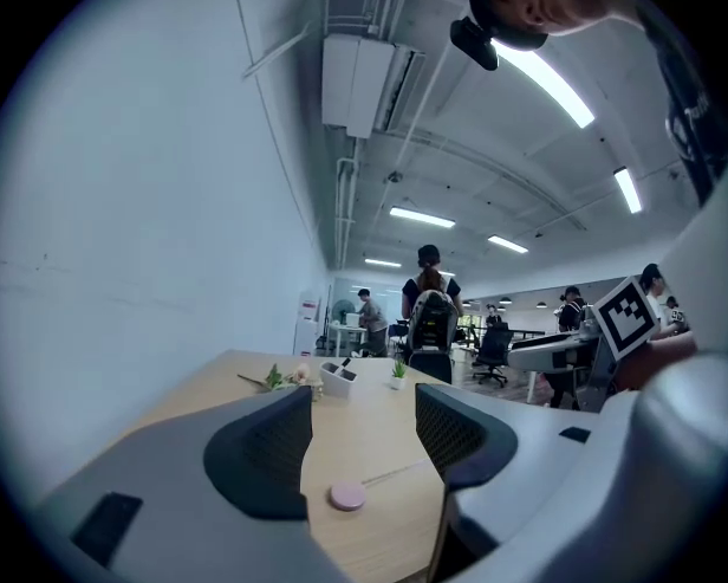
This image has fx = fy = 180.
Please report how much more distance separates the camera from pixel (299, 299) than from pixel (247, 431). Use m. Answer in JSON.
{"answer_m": 2.63}

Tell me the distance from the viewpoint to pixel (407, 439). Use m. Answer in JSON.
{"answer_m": 0.33}

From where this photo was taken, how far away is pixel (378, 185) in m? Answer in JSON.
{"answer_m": 3.44}

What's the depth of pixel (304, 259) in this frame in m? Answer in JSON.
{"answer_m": 2.68}

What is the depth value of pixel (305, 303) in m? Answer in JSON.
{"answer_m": 2.71}

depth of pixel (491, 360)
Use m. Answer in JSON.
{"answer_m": 2.83}

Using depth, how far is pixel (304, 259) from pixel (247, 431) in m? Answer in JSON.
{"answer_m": 2.83}

